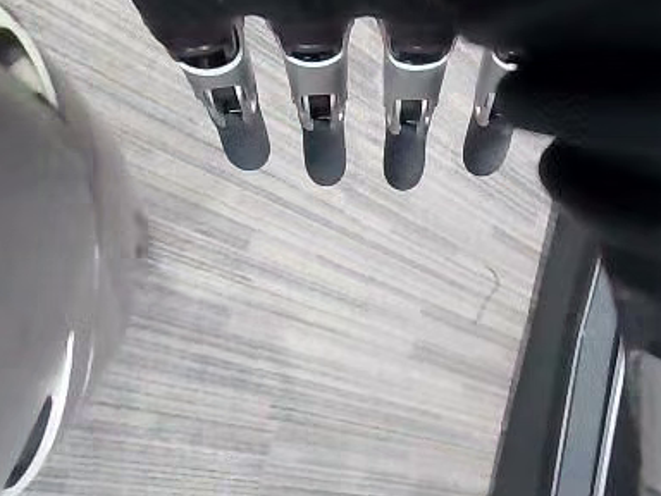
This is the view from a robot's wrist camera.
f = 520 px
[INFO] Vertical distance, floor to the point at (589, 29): 63.3 centimeters
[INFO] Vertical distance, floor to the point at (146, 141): 0.0 centimeters
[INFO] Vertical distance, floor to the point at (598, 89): 63.2 centimeters
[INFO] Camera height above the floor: 67.0 centimeters
